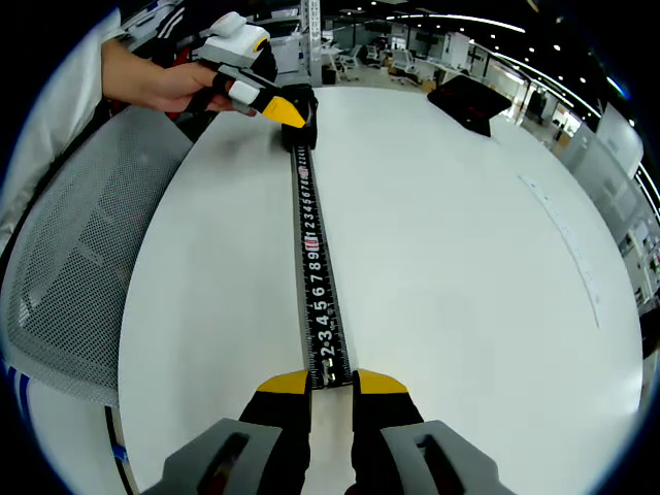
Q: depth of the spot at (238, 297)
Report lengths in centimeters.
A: ~15.4 cm
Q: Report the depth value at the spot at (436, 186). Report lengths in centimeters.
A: ~22.5 cm
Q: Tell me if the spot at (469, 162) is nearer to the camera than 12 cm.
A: no
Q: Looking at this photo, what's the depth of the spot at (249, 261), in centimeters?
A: ~17.0 cm
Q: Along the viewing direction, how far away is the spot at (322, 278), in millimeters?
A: ~152 mm
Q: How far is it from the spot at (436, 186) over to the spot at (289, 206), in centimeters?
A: ~16.9 cm
